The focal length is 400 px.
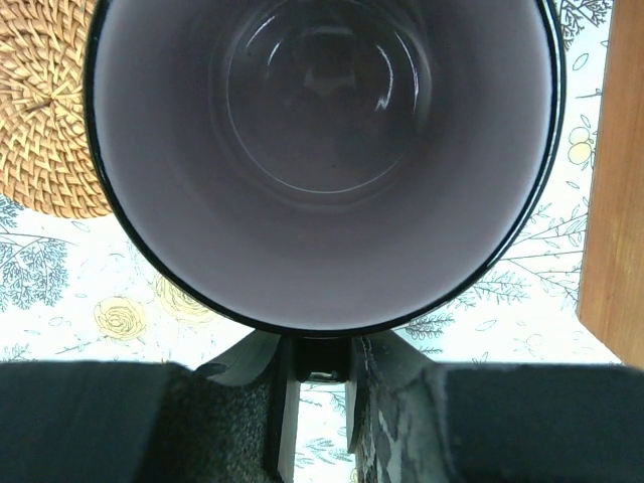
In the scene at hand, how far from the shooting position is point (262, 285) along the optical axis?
91 millimetres

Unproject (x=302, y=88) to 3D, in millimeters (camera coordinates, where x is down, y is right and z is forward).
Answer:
(-57, -8, 141)

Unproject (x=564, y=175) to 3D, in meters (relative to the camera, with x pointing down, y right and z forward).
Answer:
(-0.032, 0.107, 0.175)

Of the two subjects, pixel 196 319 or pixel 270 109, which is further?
pixel 196 319

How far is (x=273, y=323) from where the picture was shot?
0.277ft

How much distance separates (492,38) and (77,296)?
0.677 feet

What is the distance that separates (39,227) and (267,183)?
0.120m

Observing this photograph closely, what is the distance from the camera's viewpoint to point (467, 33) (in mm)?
91

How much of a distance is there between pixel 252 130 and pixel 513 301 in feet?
0.496

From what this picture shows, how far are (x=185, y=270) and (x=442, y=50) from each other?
8.8 cm

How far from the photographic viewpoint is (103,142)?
7.5 cm

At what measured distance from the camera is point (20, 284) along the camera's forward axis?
19.2cm

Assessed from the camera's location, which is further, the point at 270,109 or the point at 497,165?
the point at 270,109

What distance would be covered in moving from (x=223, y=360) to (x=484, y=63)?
0.282 ft

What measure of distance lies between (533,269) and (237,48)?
0.164m

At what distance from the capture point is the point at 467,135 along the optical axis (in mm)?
100

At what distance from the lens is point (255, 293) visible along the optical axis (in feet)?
0.290

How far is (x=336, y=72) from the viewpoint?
0.140 meters

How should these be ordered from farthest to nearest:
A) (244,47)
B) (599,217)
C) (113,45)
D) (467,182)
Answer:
1. (599,217)
2. (244,47)
3. (467,182)
4. (113,45)

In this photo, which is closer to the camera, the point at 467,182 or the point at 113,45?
the point at 113,45

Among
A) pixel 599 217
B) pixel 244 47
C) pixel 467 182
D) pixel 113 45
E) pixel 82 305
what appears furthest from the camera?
pixel 82 305

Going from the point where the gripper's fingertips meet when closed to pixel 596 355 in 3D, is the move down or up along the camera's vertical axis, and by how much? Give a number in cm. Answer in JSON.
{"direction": "down", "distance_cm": 4.1}

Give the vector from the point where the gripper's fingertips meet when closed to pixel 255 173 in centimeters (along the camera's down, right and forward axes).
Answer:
(-4.4, -2.4, -1.0)

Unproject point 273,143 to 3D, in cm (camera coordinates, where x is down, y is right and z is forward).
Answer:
(-3.8, -1.9, 14.6)

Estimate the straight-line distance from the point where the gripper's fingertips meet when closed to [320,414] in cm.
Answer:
10.7

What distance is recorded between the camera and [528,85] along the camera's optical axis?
0.075 meters

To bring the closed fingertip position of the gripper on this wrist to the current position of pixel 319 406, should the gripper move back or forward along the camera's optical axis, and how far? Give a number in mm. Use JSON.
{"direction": "forward", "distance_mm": 72}
